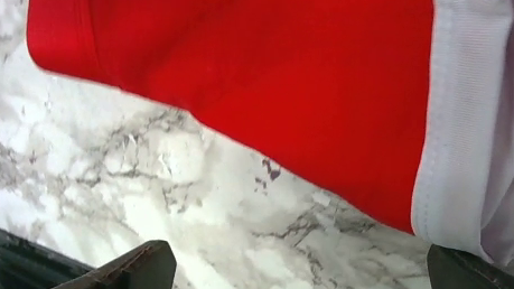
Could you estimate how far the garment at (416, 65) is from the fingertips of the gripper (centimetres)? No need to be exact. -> Approx. 7 cm
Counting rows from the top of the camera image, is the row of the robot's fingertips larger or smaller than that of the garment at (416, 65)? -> Larger
